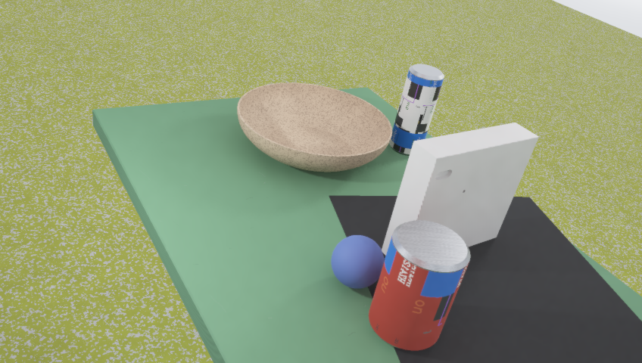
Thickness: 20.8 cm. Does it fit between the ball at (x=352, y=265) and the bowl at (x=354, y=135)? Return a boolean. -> False
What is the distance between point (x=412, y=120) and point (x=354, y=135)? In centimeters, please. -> 9.2
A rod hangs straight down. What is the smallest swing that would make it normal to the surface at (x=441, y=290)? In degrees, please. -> 90
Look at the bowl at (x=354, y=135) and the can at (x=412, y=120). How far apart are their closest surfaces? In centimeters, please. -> 2.2
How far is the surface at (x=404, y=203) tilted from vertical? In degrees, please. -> 0
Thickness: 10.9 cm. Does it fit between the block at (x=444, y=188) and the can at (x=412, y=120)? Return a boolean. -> True
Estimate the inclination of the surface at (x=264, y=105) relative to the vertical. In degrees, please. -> 41
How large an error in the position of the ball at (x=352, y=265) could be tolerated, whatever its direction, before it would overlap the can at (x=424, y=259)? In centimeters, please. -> 1.1
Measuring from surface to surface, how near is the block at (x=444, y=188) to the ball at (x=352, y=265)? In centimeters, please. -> 3.7
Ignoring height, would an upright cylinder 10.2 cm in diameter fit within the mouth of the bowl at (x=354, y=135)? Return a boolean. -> True
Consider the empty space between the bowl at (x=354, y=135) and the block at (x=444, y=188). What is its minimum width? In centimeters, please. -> 12.0
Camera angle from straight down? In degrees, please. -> 58
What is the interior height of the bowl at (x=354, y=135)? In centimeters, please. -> 5.2
